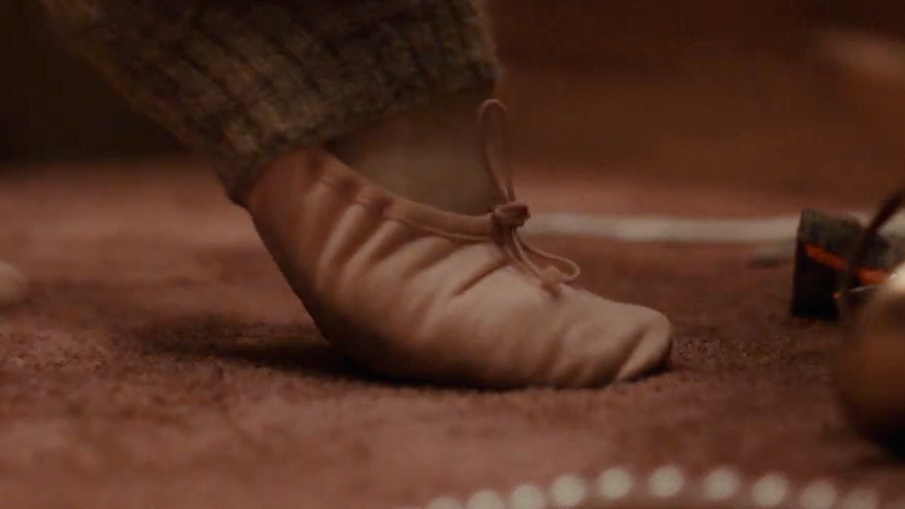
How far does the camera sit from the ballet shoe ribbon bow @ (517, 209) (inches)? 28.6 in or so.
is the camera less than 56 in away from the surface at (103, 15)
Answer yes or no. Yes
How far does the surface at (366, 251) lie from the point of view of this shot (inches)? Maybe 28.1 in.
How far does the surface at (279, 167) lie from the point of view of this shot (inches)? Estimated at 28.6 in.
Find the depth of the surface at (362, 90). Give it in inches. Approximately 28.4 in.
